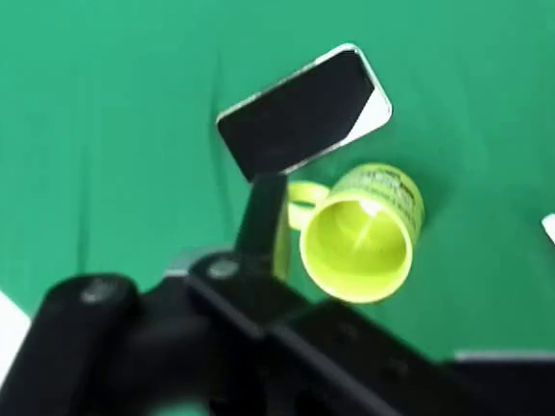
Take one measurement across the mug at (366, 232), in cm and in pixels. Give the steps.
Real span ≈ 10.1 cm
Edge pixels: (300, 249), (423, 219)
Span in the image = √((423 - 300)² + (249 - 219)²) = 127 px
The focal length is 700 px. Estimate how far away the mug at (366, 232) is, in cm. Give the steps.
Depth = focal length × real span / span in the image = 700 × 10.1 / 127 = 55.7 cm
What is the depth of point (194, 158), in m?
0.65
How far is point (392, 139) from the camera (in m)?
0.60
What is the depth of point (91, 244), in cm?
69.6
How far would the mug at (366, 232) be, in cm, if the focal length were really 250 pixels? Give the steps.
Depth = focal length × real span / span in the image = 250 × 10.1 / 127 = 19.9 cm
